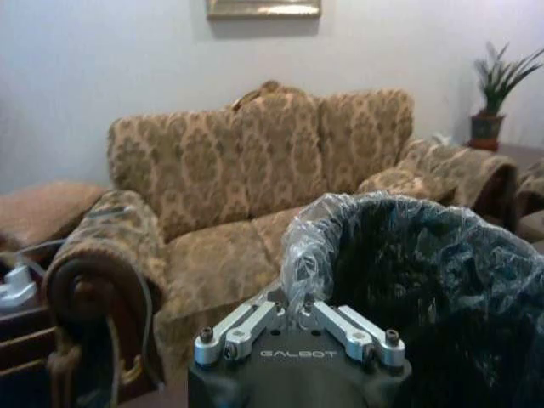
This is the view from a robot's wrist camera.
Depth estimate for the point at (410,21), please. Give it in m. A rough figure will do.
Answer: 2.22 m
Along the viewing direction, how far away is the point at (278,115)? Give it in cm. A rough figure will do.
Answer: 175 cm
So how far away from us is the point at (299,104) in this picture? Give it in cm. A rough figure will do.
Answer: 179 cm
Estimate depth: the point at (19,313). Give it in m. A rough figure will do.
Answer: 1.03 m
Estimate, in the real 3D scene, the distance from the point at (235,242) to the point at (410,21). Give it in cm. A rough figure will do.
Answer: 198 cm
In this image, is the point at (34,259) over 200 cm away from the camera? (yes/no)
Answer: No
